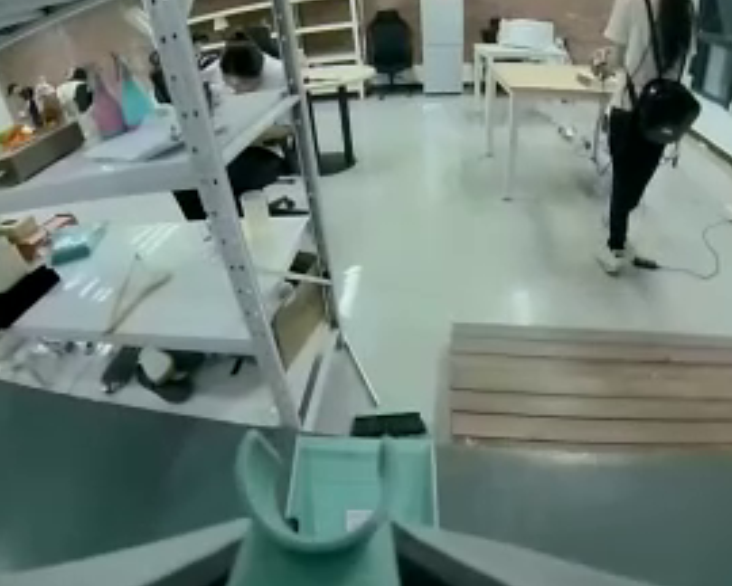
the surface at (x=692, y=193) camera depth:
269.5 centimeters
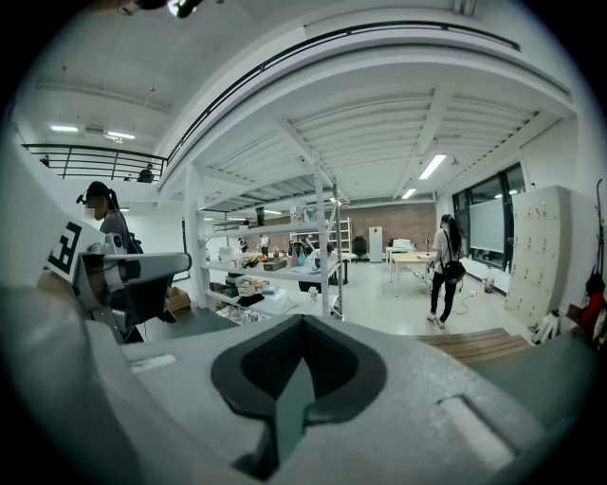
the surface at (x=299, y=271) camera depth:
123.3 centimeters
